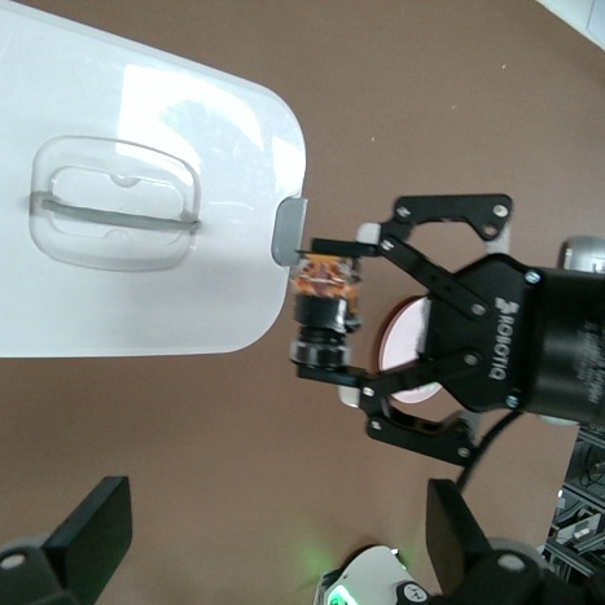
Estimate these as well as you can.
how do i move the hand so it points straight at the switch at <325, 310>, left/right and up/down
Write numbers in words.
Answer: eighteen millimetres right, then fifty-eight millimetres up
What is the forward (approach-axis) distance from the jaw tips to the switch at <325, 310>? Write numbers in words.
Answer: eighty-five millimetres
